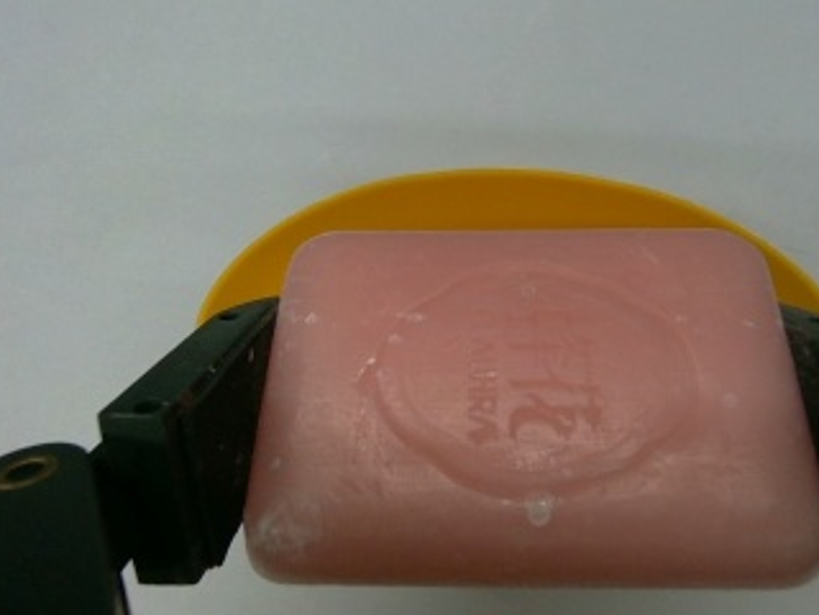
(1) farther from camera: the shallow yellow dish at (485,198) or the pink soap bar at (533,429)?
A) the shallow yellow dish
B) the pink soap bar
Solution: A
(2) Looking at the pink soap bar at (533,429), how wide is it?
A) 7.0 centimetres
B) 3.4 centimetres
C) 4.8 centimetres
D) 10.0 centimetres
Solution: C
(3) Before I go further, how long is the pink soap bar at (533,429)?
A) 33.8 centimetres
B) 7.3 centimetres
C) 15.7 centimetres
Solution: B
